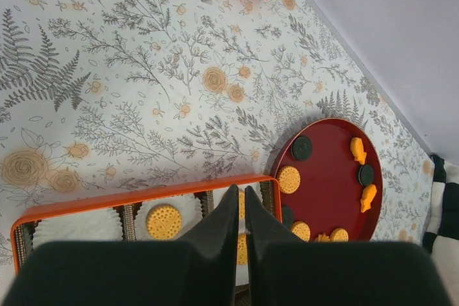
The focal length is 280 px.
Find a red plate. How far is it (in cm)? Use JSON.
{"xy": [324, 204], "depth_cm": 54.6}
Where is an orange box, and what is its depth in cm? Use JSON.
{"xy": [122, 202], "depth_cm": 31.1}
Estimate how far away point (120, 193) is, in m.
0.353
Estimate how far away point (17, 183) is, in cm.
30.6
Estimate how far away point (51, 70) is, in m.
0.319
